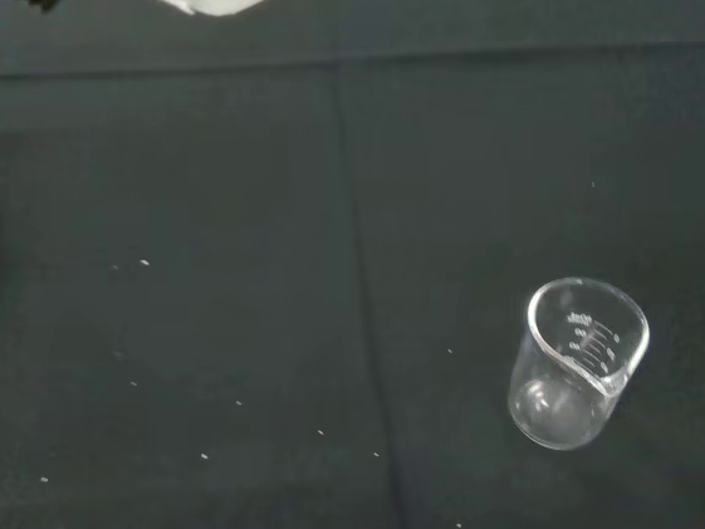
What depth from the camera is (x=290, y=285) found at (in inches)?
18.05

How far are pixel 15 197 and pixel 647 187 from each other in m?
0.418

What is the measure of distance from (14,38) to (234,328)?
354mm

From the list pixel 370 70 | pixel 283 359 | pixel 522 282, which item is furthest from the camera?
pixel 370 70

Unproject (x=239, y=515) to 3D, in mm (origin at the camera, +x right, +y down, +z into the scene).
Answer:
(-53, 119, 365)

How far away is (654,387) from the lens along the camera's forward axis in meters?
0.416

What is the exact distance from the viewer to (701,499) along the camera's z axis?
14.74 inches

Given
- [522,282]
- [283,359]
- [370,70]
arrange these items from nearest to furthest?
[283,359] < [522,282] < [370,70]

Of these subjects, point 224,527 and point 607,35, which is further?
point 607,35

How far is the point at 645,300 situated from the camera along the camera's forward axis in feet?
1.497

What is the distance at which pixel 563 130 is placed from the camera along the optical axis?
560mm

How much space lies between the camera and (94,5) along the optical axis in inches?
25.96

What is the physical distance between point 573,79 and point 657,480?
1.100 feet

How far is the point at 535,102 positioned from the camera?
581mm

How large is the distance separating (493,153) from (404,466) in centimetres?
25.0

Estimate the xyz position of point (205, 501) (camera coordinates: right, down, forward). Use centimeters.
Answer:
(-7.0, 11.4, 36.9)

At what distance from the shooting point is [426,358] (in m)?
0.426

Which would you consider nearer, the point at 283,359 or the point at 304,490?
the point at 304,490

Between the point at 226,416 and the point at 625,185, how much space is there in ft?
1.011

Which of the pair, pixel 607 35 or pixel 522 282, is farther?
pixel 607 35

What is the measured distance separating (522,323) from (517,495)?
10.6 centimetres

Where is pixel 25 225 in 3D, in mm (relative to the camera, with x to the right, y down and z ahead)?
(-205, -25, 487)

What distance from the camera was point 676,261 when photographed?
47.7cm
